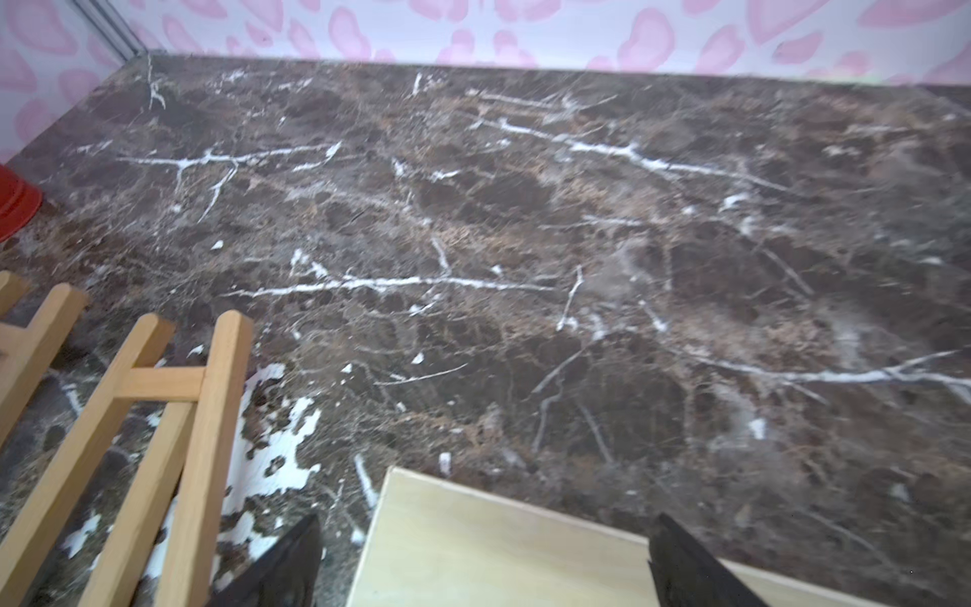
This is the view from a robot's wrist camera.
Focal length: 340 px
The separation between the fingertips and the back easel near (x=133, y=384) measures 27.1 centimeters.
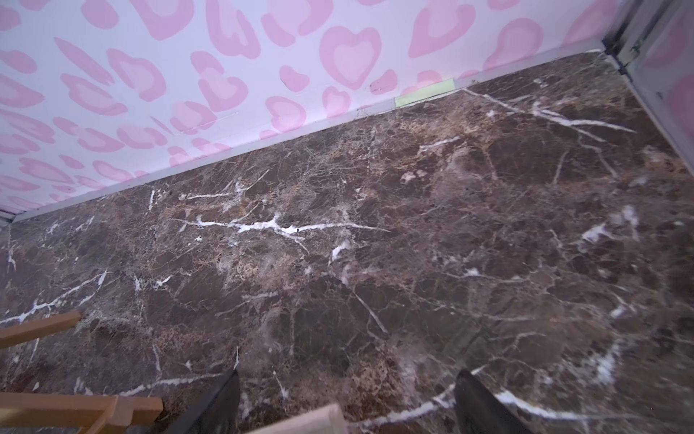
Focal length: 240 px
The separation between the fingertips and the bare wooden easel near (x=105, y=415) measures 27.6 centimeters.
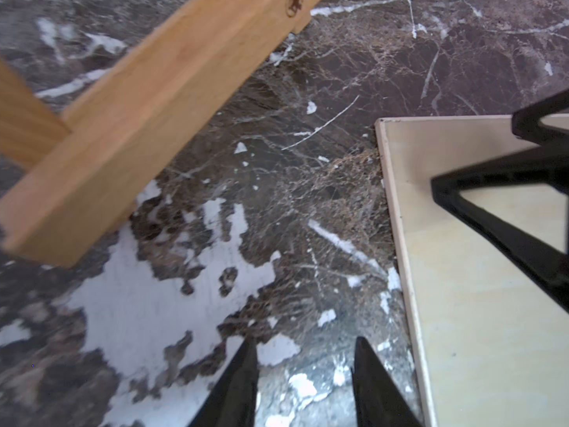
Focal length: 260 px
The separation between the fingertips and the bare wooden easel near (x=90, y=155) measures 9.9 centimeters.
